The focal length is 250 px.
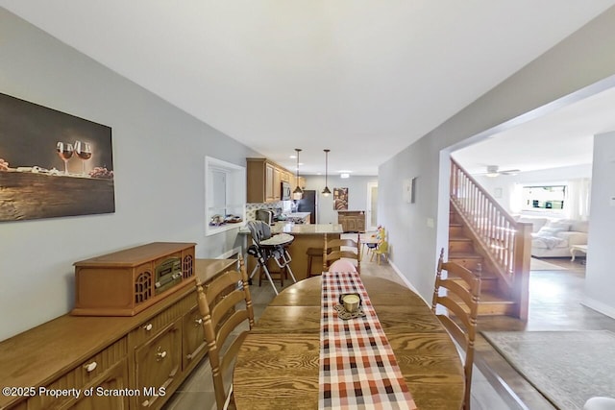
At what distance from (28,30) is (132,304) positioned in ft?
5.18

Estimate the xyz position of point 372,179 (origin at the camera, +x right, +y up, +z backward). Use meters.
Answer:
(2.75, 1.10, -10.50)

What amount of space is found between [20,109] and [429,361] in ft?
7.57

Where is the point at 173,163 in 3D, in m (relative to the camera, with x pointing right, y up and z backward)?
(-1.36, 0.42, -2.51)

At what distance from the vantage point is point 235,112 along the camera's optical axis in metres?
2.71

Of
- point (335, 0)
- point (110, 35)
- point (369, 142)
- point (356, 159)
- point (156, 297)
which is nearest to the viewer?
point (335, 0)

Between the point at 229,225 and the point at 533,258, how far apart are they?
720 cm

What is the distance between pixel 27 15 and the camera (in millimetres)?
1252

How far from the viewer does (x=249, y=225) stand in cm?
370

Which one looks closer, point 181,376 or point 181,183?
point 181,376

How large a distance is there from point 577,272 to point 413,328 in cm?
622

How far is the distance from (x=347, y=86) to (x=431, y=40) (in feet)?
2.36

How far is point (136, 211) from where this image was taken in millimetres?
2033

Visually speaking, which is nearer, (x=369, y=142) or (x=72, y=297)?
(x=72, y=297)

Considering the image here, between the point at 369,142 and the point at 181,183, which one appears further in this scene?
the point at 369,142

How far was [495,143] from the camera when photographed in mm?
4203

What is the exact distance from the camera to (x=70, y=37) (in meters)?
1.43

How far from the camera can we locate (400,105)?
242 centimetres

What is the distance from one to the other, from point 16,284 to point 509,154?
7.05m

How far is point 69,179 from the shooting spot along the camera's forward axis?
4.91 feet

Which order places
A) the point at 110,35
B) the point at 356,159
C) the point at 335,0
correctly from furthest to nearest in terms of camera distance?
the point at 356,159
the point at 110,35
the point at 335,0

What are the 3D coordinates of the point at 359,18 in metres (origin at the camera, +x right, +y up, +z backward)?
(0.26, 0.94, -1.25)

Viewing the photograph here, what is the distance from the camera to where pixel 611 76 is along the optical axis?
1213mm
